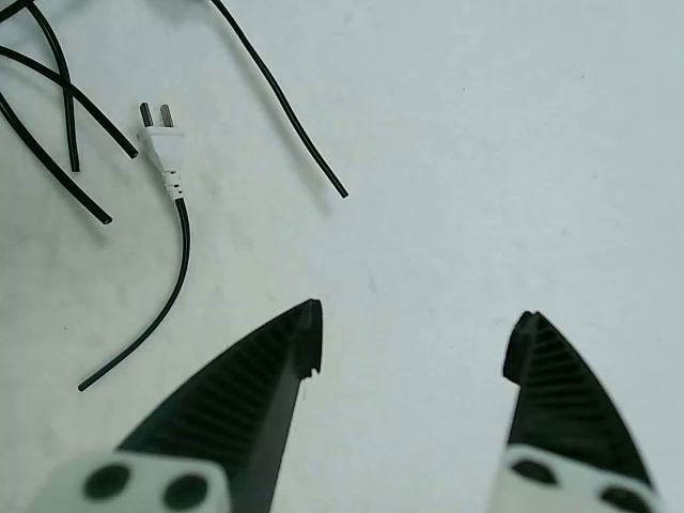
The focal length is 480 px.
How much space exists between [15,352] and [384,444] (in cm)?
21.9

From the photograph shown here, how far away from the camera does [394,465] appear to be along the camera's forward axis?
30.5cm

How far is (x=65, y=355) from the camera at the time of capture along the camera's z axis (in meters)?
0.273

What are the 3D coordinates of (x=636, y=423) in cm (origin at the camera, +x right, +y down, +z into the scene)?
(20.5, 11.9, 33.3)

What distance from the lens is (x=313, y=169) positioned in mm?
291

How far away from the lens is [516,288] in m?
0.312

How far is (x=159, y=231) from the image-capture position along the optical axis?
27.9cm

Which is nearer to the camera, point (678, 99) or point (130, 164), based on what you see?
point (130, 164)

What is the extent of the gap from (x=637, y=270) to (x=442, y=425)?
167 millimetres

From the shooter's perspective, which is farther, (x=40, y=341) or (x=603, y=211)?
(x=603, y=211)

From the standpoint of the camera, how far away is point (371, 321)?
0.298 m

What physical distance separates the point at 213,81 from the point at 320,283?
13.3 centimetres

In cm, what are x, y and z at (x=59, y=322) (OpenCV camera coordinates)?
(-15.5, 4.0, 27.2)

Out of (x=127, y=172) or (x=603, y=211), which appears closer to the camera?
(x=127, y=172)

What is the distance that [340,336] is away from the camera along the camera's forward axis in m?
0.295

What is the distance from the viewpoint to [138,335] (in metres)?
0.278

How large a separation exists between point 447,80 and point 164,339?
23.1cm
